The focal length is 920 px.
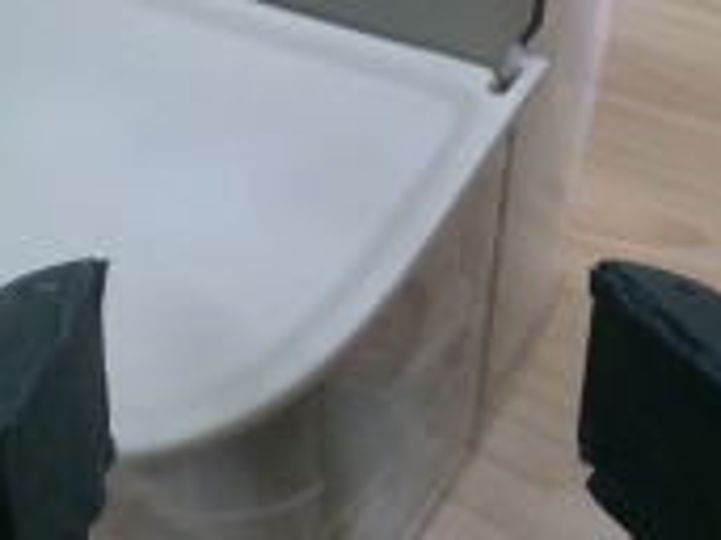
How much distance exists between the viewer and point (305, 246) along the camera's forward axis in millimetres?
137

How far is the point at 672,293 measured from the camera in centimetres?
9.4

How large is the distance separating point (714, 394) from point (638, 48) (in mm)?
280

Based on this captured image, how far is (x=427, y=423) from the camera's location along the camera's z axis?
0.190m

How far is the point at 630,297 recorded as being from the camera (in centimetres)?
9.4

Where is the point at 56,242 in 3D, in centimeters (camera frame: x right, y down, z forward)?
(-5.0, -0.4, 14.5)

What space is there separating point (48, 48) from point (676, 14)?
0.254 meters

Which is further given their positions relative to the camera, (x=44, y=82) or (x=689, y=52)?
(x=689, y=52)

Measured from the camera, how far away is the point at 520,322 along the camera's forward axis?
8.90 inches

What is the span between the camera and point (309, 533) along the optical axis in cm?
17.6

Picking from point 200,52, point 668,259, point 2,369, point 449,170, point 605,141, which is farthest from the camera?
point 605,141

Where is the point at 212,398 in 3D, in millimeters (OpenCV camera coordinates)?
(-21, 18, 125)

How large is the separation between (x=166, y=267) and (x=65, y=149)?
0.112 ft

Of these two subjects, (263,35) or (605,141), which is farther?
(605,141)

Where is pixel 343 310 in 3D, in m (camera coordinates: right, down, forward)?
(-0.003, 0.006, 0.131)

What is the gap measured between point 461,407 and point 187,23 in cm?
10.1

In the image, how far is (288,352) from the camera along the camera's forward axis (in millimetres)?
128

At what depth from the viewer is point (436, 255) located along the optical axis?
0.151 metres

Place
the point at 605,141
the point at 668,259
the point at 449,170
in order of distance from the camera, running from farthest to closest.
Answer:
the point at 605,141 → the point at 668,259 → the point at 449,170

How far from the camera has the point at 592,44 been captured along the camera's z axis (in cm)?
19.3

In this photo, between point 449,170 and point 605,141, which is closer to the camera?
point 449,170
